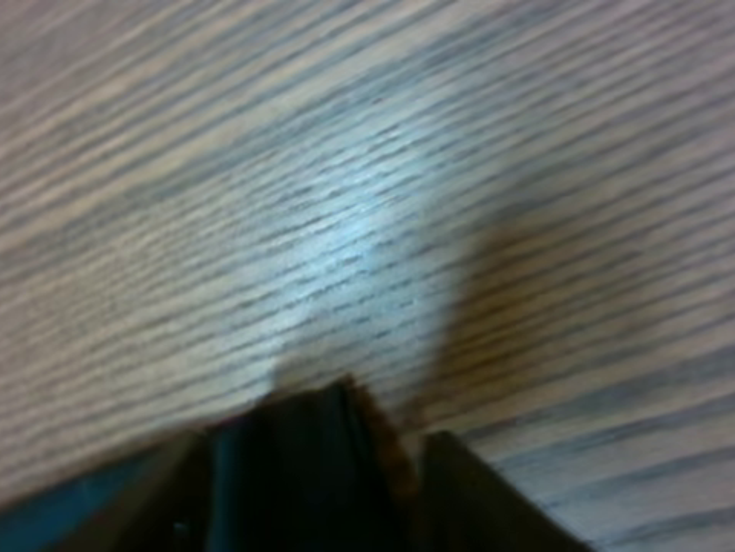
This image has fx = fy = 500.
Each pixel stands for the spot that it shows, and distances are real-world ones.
The straight-line distance between the point at (x=351, y=402) and the point at (x=712, y=476) is 7.7 cm.
The direct distance between the point at (x=336, y=318) and the point at (x=634, y=301) works out to 6.5 cm.
Between the point at (x=172, y=356) and the point at (x=660, y=479), the distance is 11.7 cm.
The distance between the lens and the point at (x=634, y=301) is 11.1 cm.
The z-distance from the camera to the point at (x=351, y=402) is 12.0 cm.
The point at (x=712, y=476) appears at a camera distance of 11.1 cm.
The camera is separated from the point at (x=143, y=246) by 12.6 cm.
The point at (x=336, y=318) lies at roughly 12.0 cm from the camera.
